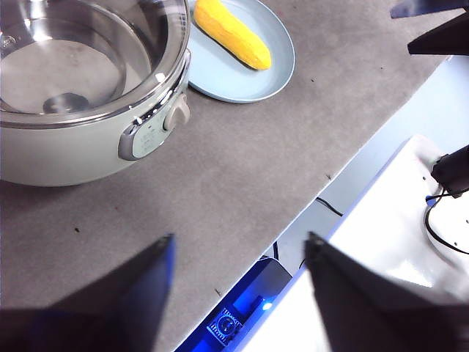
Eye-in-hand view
Q1. Determine if the end effector, advanced 7 in along its pointing direction, would still be short of the plate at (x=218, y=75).
A1. yes

Q2. What's the spacing between the jaw tips and the lid at (x=80, y=59)?
A2. about 13.3 in

Q3. Need to align with the plate: what's my horizontal and vertical correction?
A3. 1.1 in left; 1.7 in up

